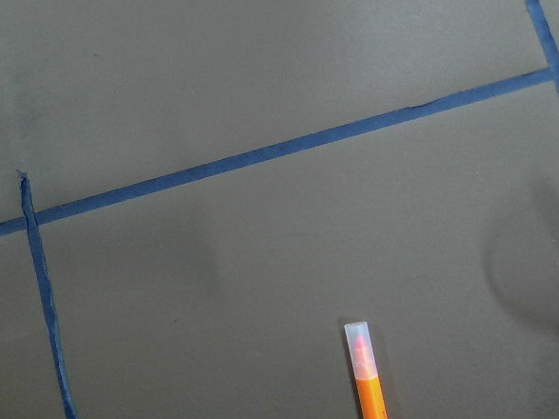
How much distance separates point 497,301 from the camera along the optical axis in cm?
30.7

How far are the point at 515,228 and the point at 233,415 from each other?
0.775 ft

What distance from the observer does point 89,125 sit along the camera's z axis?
334mm

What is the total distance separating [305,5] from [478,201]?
0.192 m

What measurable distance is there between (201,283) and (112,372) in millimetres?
90

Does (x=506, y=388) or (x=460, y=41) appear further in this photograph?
(x=460, y=41)

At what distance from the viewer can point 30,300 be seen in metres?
0.322

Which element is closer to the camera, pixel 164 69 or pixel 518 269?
pixel 518 269

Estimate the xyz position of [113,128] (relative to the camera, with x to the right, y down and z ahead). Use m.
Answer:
(-0.125, -0.061, 0.333)

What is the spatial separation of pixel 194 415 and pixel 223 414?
20 millimetres

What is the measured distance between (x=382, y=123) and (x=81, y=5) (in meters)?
0.250

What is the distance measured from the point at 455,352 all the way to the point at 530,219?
0.350 ft

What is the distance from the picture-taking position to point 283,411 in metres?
0.306

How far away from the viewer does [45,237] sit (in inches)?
12.86

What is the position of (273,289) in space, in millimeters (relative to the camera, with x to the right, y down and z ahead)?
(-4, 57, 315)

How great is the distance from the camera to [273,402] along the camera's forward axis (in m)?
0.307

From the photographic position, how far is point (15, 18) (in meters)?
0.345

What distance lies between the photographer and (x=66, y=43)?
1.119ft

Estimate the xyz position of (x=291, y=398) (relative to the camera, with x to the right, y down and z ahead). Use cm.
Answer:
(0.9, 13.1, 30.7)

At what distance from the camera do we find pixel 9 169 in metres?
0.333
